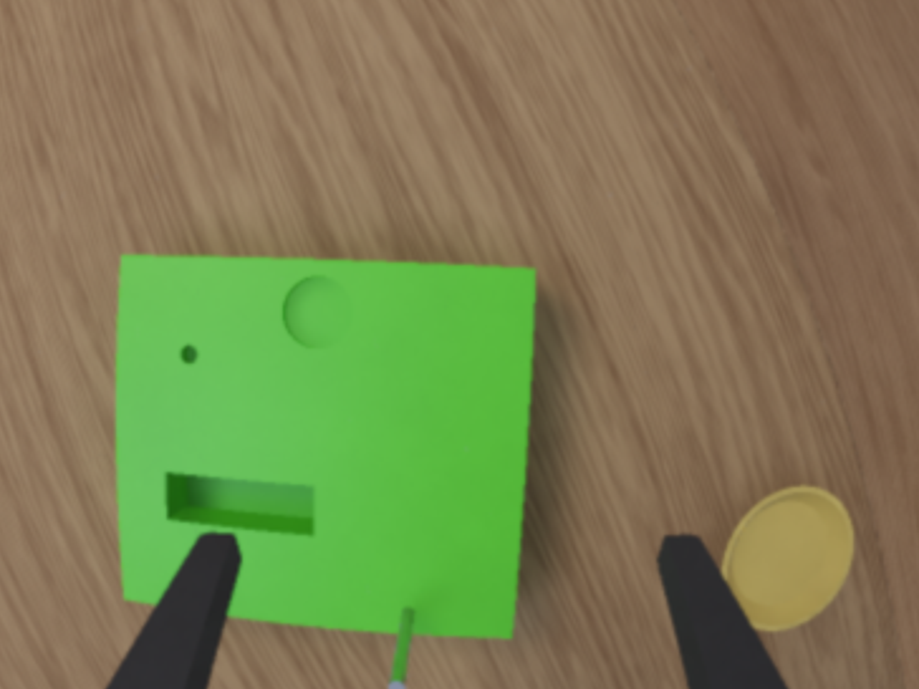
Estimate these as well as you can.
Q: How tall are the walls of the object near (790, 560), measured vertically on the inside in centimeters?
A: 1cm
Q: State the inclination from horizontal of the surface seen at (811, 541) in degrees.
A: 0 degrees
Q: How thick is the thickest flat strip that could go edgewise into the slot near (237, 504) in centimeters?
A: 2cm
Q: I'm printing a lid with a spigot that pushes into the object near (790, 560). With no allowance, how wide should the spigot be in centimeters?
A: 6cm
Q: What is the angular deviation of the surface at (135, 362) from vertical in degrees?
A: 90 degrees
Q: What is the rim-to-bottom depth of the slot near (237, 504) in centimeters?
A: 2cm
